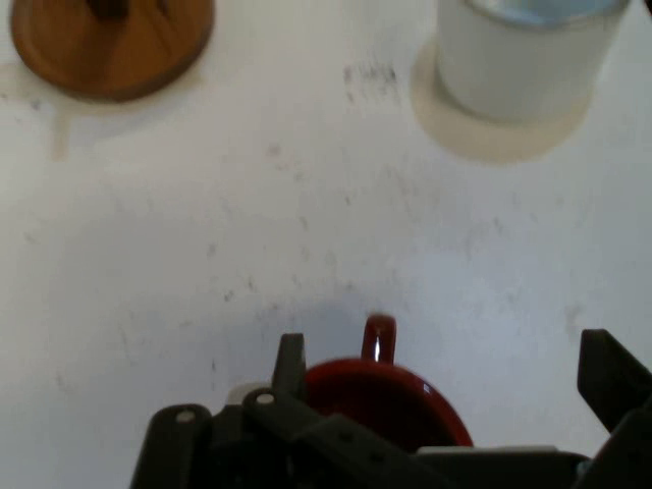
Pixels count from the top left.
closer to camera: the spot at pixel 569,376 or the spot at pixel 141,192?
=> The spot at pixel 569,376
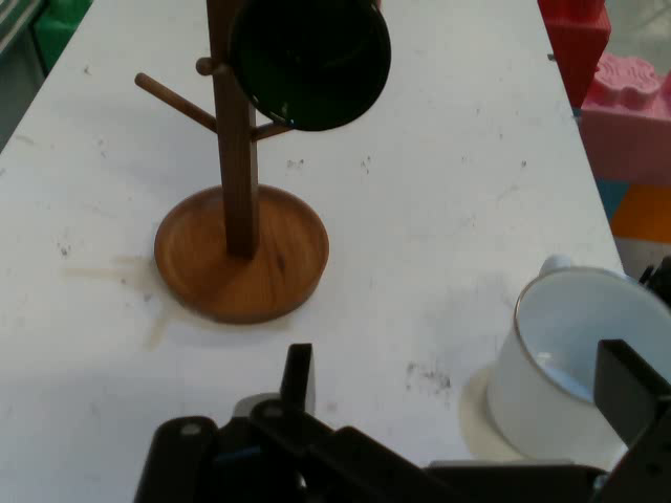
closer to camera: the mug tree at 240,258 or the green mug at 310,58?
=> The green mug
